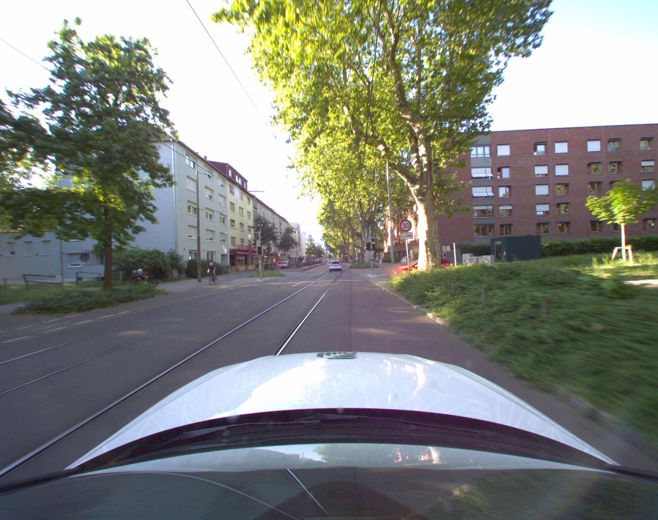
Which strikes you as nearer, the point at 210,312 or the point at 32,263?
the point at 210,312

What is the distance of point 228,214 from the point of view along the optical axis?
39.2m

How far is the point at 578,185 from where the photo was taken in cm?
3870

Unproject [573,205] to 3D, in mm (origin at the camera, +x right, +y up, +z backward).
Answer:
(37735, 8289, -38743)

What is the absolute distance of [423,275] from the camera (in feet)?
28.3

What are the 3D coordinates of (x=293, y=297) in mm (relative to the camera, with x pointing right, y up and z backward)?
(-1701, -1638, -10391)

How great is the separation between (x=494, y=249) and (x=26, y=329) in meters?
35.4

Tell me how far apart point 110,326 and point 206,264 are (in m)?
23.9

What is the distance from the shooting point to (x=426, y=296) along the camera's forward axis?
810 centimetres

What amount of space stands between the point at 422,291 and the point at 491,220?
38226mm

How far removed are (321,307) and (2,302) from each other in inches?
608

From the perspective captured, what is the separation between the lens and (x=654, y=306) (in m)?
3.60

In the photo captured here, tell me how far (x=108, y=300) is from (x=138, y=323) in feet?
18.2

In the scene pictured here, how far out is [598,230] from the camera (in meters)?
38.7

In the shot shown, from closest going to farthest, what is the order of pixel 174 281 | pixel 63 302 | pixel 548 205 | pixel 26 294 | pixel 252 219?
pixel 63 302 < pixel 26 294 < pixel 174 281 < pixel 548 205 < pixel 252 219

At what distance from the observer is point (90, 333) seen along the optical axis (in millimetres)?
5914

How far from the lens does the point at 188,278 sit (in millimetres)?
25806

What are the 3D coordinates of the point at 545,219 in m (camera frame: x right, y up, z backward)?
(33.40, 6.08, -38.71)

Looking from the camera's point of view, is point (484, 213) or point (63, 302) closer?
point (63, 302)

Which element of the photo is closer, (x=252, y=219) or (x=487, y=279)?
(x=487, y=279)

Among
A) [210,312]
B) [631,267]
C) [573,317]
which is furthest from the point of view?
[631,267]

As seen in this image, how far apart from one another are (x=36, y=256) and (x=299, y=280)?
2966 cm

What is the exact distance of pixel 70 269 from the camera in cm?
2623
